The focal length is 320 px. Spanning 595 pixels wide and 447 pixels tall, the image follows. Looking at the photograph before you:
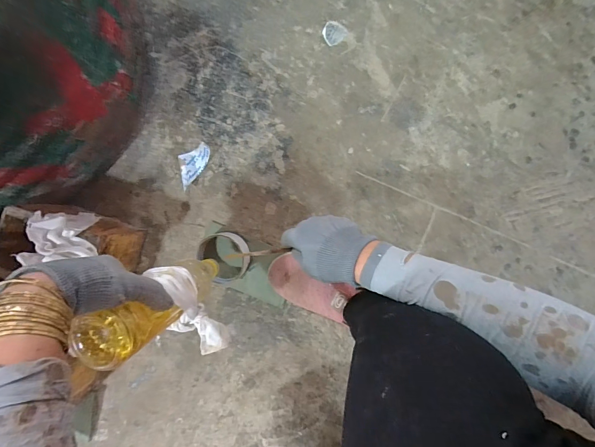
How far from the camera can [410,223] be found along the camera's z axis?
1.752 ft

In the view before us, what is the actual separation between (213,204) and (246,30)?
0.981 feet

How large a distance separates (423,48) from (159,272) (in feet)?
1.738

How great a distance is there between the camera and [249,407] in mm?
560

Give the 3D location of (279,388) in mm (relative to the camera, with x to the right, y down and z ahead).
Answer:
(-32, 288, 556)

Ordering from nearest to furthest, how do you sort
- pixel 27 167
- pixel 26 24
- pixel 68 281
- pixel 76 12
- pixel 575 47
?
pixel 68 281 → pixel 26 24 → pixel 76 12 → pixel 27 167 → pixel 575 47

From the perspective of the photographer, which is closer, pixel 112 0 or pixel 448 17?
pixel 112 0

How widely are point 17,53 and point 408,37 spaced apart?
525 millimetres

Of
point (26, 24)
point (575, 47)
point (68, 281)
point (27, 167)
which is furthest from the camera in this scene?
point (575, 47)

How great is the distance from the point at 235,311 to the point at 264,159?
10.51 inches

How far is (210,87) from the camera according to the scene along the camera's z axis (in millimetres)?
545

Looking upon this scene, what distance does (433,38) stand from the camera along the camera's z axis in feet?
1.733

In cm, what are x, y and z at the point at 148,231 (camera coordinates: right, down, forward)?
(-25.9, 1.4, 55.5)

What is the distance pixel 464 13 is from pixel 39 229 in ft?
2.335

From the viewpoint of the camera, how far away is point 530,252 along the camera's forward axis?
20.71 inches

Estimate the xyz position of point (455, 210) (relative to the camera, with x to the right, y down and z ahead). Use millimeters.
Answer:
(262, -21, 530)

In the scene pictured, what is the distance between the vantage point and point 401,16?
20.87 inches

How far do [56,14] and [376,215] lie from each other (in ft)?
1.570

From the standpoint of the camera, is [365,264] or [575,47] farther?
[575,47]

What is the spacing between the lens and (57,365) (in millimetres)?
221

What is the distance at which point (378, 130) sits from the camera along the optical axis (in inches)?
20.99

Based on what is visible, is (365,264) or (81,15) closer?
(365,264)

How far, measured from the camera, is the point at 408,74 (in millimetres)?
531
